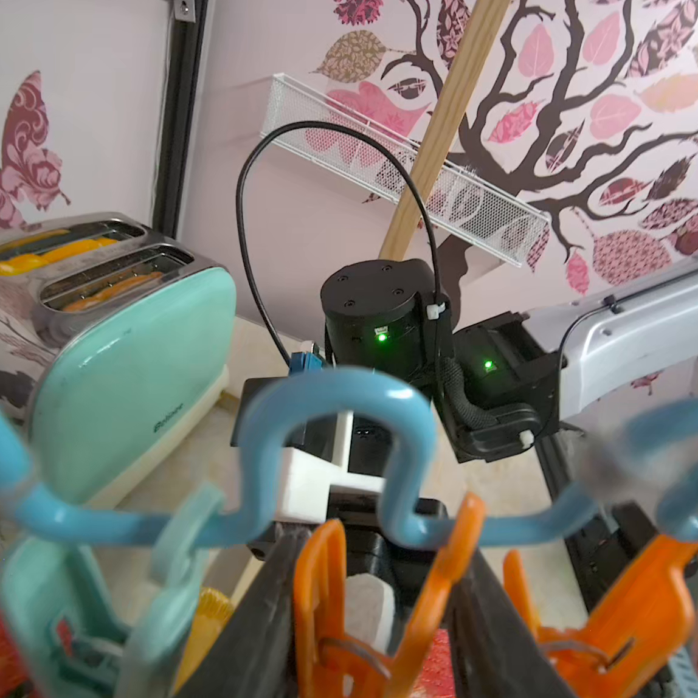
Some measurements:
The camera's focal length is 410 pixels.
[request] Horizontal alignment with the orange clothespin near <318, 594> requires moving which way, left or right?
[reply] left
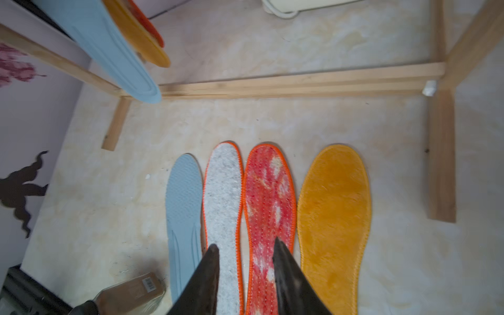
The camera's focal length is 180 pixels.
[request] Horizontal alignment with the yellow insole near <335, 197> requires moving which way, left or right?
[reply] right
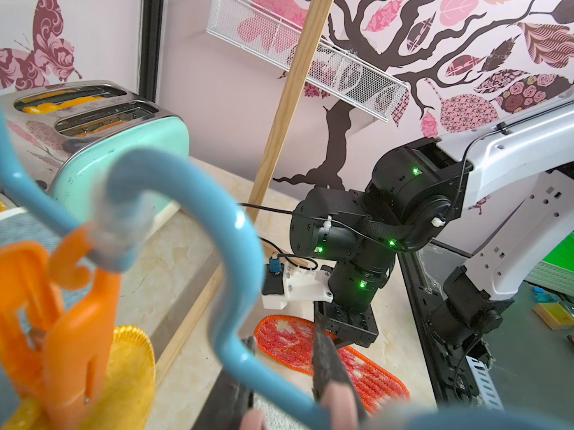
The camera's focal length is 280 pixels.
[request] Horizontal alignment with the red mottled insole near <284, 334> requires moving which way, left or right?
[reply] right
